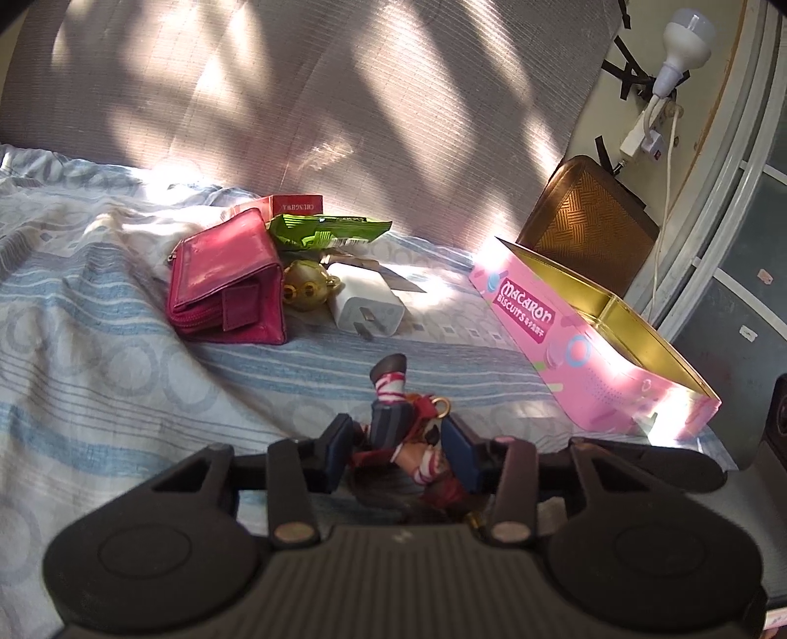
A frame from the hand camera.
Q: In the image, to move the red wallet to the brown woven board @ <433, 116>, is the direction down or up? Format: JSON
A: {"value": "up"}
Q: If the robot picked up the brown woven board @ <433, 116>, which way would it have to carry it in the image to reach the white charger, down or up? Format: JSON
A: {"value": "down"}
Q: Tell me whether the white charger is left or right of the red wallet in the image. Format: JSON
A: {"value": "right"}
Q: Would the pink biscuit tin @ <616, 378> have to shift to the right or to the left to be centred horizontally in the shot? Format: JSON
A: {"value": "left"}
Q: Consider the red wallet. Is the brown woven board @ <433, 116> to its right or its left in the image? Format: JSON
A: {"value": "right"}
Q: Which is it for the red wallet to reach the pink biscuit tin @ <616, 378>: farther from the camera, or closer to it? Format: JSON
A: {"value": "farther"}
